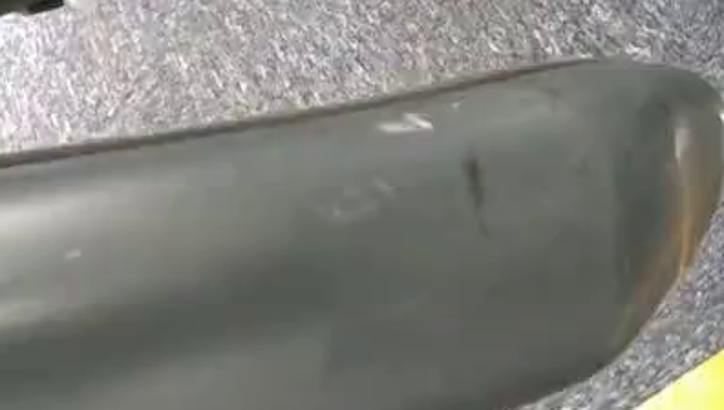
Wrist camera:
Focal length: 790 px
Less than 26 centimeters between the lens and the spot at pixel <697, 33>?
No
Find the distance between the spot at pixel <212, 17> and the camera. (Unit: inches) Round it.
Depth: 37 inches.
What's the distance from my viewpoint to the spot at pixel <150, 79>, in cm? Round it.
Maybe 99 centimeters.
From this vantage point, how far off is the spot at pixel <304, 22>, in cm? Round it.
Roughly 85 centimeters from the viewpoint.
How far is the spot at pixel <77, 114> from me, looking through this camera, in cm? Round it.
Around 108 centimeters.
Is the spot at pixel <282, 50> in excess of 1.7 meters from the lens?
No
